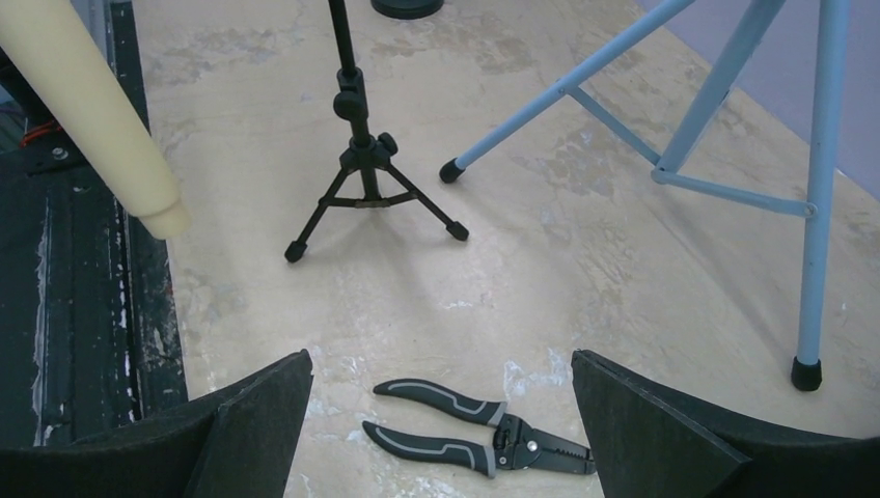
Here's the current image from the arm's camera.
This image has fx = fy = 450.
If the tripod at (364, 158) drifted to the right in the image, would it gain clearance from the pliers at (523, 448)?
no
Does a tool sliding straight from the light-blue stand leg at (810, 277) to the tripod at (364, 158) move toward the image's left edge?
yes
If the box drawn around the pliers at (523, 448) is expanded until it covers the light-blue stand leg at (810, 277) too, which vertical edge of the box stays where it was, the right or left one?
left
